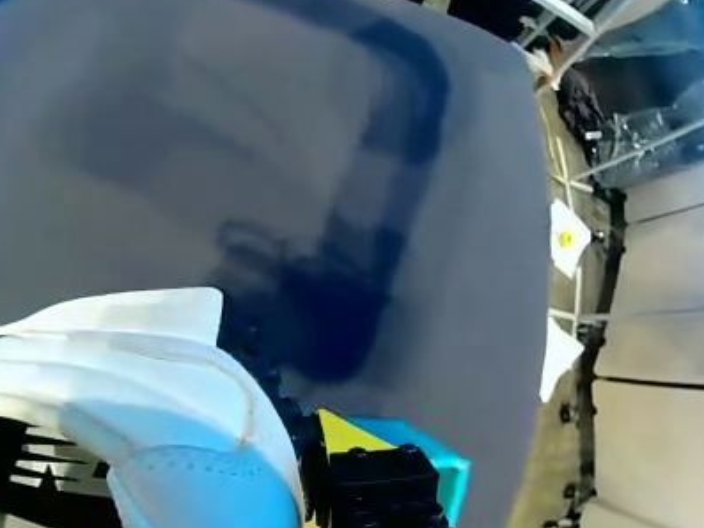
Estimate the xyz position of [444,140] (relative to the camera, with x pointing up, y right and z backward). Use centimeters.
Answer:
(17.0, 13.3, -49.6)

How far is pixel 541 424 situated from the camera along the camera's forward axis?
1.410 metres

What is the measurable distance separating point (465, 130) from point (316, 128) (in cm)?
22.5

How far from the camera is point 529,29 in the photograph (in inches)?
59.06

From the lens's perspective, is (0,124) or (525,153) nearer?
(0,124)

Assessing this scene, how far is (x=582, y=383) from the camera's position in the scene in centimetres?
150.3

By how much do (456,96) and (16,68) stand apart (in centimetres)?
67.5

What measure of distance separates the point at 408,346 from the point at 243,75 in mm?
397

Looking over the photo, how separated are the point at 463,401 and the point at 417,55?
1.633 feet

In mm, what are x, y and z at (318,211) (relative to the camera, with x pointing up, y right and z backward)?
(60, -38, -427)

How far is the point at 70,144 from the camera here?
0.349m

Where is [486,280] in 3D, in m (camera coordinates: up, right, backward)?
(-0.022, 0.182, -0.482)

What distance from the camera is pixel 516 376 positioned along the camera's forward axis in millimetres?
480

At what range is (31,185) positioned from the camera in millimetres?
327

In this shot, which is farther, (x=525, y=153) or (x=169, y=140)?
(x=525, y=153)

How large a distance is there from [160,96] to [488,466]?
662 millimetres

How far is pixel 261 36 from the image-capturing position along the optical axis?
442mm

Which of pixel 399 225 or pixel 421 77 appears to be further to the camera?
pixel 421 77

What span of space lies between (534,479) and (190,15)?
197.7cm

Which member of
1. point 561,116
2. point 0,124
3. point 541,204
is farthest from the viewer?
point 561,116

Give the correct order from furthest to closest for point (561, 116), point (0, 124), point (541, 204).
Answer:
1. point (561, 116)
2. point (541, 204)
3. point (0, 124)

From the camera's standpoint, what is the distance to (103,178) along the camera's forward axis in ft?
1.177

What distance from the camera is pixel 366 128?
0.462m
